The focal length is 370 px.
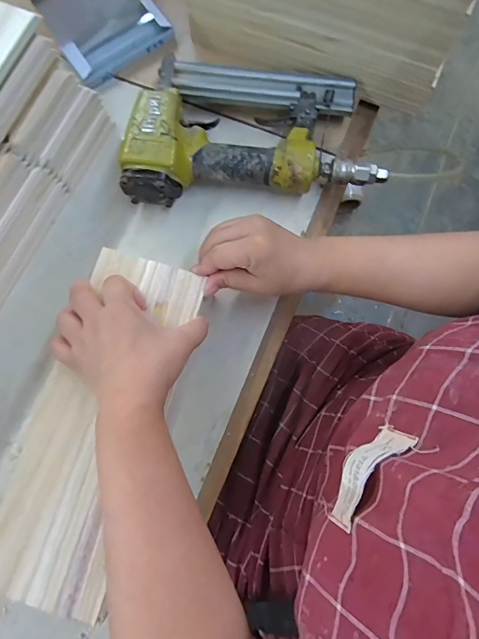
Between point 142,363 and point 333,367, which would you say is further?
point 333,367

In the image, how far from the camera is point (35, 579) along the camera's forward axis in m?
0.279

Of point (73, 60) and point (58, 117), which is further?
point (73, 60)

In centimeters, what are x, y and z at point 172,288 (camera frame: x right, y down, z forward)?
(-5.8, -2.6, 32.4)

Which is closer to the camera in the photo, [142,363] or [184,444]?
[142,363]

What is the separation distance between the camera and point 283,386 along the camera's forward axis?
437 mm

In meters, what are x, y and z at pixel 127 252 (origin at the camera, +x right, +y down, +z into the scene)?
(-0.119, -0.072, 0.400)

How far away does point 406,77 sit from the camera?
1.252ft

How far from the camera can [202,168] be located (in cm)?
37.1

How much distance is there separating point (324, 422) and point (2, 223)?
36.0 centimetres

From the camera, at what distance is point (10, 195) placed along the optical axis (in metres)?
0.347

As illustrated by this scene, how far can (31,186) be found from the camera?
0.365 metres

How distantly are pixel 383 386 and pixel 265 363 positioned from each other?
0.149m

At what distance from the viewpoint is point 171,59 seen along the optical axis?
398 millimetres

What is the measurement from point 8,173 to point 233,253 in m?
0.224

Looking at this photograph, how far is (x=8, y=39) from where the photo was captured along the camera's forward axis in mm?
293

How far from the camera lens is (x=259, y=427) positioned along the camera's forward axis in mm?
418

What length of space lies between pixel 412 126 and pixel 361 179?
0.989m

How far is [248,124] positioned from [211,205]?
0.110 m

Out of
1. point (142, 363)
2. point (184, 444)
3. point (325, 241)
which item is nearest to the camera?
point (142, 363)

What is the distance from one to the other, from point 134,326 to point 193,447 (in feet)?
0.478

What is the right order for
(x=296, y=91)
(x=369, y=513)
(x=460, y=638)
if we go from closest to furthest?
(x=460, y=638), (x=369, y=513), (x=296, y=91)

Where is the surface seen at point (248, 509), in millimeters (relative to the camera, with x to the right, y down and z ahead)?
(9, 200, 398)
